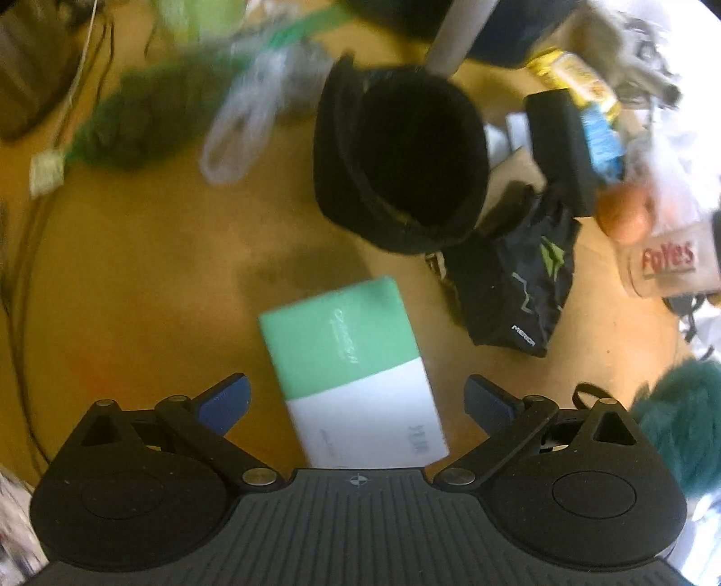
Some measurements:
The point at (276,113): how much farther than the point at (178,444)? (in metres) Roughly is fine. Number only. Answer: 0.18
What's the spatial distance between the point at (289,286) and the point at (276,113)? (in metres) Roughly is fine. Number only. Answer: 0.15
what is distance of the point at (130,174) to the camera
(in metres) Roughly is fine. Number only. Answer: 0.23
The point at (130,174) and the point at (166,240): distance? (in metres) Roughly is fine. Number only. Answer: 0.08
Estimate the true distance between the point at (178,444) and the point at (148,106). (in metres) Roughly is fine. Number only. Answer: 0.26
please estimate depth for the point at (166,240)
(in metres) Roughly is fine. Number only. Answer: 0.23
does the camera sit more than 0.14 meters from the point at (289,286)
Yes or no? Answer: Yes.
